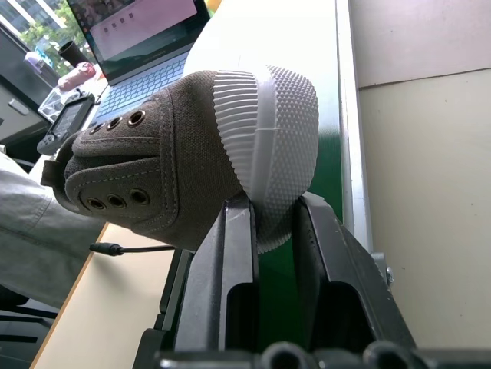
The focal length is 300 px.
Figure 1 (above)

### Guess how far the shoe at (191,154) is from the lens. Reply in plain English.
It's about 11 centimetres away.

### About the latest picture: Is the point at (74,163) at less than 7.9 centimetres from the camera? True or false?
False

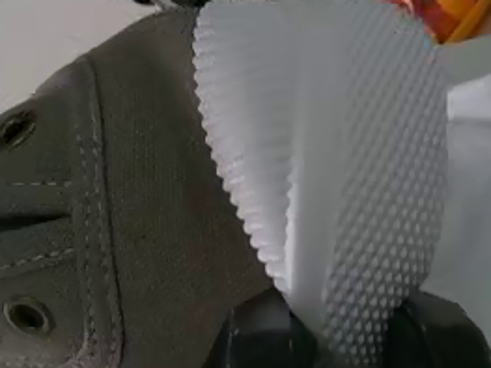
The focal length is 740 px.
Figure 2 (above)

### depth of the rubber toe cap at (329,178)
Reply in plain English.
About 8 centimetres.

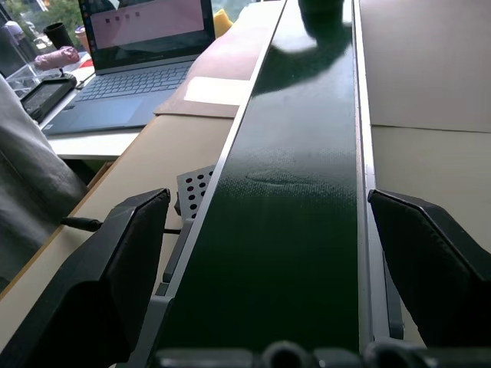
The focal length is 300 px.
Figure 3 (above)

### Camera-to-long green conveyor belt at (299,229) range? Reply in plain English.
That's 13 centimetres.

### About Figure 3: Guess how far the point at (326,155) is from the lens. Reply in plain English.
Close to 16 centimetres.

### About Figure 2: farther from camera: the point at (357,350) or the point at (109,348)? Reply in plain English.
I think the point at (109,348).

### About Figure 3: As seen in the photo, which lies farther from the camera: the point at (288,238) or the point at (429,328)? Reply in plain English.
My answer is the point at (288,238).

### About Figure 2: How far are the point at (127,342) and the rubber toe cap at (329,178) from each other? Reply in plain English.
It's about 4 centimetres.

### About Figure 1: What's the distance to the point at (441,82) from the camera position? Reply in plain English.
Close to 24 centimetres.

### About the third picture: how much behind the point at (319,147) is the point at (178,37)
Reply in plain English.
Something like 45 centimetres.

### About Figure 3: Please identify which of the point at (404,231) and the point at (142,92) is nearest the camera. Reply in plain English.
The point at (404,231) is closest.

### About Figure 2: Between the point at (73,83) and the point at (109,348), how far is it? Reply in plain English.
It comes to 4 centimetres.

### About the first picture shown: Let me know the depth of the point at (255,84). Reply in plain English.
Roughly 9 centimetres from the viewpoint.

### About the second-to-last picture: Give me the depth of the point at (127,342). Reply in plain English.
Roughly 11 centimetres.

